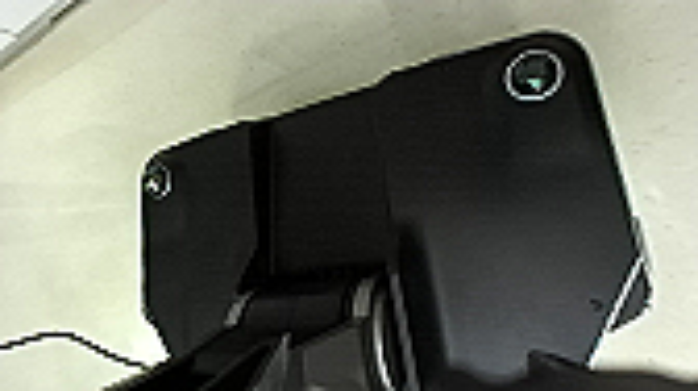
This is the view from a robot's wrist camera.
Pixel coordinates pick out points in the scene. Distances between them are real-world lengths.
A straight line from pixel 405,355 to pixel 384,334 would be 4.8 centimeters long.
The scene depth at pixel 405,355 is 38.1 centimeters.
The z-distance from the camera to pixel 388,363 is 35.5 centimeters.
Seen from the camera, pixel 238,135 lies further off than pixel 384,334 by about 18.7 centimeters.
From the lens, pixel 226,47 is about 88.0 centimeters away.
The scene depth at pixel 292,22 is 81.8 centimeters.
